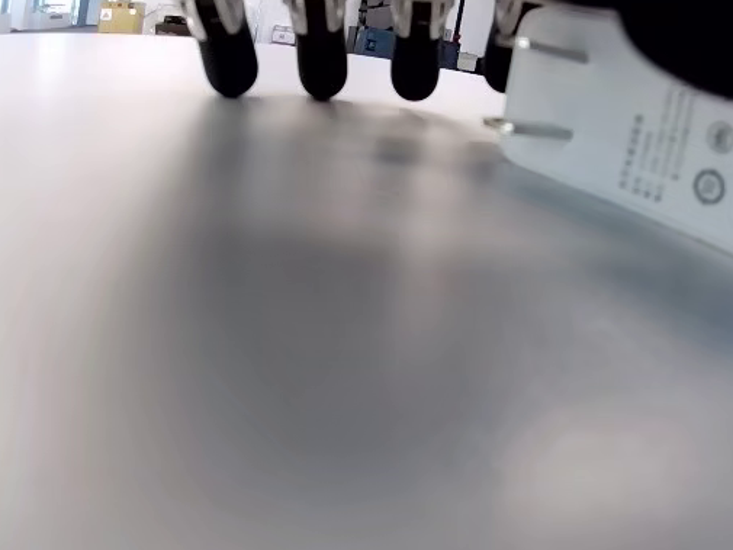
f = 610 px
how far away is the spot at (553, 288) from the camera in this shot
Approximately 2.3 in.
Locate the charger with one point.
(675, 150)
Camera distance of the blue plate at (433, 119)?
Not in this picture.
